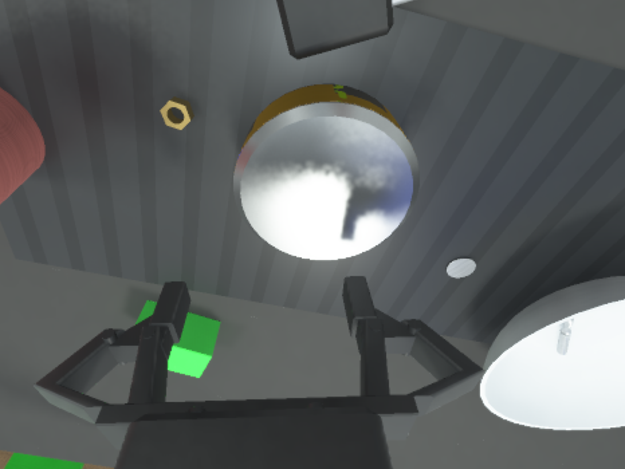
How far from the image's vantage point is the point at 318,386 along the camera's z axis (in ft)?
1.10

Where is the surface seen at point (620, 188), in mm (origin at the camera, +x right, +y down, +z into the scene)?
(166, -27, 186)

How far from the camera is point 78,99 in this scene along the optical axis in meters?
0.14

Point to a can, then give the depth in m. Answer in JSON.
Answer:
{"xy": [325, 173], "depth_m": 0.135}

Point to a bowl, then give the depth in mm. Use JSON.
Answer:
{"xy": [608, 354], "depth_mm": 281}

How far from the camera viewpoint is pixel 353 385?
33.4cm

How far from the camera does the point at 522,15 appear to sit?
13.1cm

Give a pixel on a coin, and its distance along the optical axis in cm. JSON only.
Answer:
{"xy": [460, 267], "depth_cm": 22.2}

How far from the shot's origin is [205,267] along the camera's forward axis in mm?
222

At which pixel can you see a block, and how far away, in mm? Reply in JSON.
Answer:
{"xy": [191, 342], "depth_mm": 240}

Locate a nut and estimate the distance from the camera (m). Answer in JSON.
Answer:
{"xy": [172, 117], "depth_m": 0.148}

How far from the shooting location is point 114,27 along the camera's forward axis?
0.408ft

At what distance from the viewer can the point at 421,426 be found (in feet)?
1.30

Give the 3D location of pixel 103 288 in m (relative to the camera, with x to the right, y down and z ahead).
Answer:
(-0.163, 0.041, 0.237)

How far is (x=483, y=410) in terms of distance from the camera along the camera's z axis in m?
0.37
